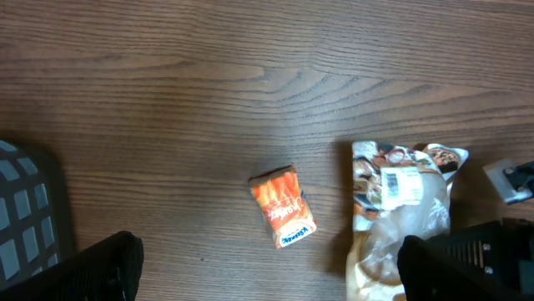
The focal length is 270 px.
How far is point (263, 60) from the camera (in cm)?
28.6
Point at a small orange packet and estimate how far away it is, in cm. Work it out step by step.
Position in the image: (275, 188)
Endpoints: (262, 214), (304, 198)
Size in pixels = sqrt((304 - 262)^2 + (214 - 198)^2) = 45 px
Actual size: about 4.6 cm
Depth = focal length * actual size / size in pixels = 270 * 4.6 / 45 = 27.6 cm
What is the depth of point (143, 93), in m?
0.283
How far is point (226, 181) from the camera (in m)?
0.302
